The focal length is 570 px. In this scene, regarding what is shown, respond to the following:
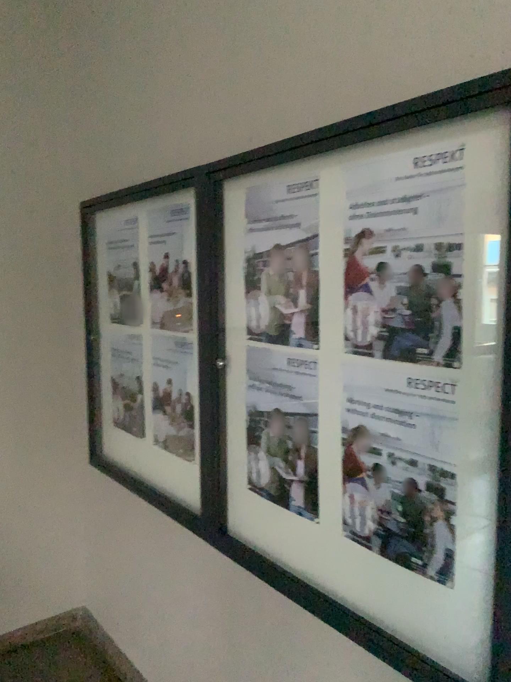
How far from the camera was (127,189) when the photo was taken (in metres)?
2.11

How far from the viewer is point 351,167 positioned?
1.24 metres

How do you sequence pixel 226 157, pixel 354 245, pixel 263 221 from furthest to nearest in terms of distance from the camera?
pixel 226 157 → pixel 263 221 → pixel 354 245

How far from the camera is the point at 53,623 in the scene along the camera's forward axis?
267 cm

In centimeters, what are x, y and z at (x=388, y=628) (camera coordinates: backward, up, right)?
(-124, -64, 29)

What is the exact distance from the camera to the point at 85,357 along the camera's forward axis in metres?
2.55

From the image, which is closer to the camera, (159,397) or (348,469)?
(348,469)

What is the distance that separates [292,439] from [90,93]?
175cm

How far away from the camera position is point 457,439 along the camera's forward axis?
1068mm

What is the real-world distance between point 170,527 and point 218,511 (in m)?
0.39

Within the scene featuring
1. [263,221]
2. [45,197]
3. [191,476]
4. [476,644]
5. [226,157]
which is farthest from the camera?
[45,197]

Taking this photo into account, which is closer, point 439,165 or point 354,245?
point 439,165

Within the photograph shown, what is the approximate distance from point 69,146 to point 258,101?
1.38 metres

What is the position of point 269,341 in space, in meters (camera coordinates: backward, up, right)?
(-1.51, -0.02, 0.04)

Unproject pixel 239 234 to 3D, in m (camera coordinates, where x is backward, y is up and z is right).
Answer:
(-1.60, 0.28, -0.04)

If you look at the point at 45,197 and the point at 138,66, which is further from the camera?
the point at 45,197

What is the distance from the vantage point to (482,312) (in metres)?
1.02

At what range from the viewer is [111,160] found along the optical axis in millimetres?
2252

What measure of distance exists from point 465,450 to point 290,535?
2.00 ft

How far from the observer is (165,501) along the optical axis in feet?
6.74

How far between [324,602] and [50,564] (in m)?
1.83

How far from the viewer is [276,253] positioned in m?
1.47

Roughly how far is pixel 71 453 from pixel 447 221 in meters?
2.19
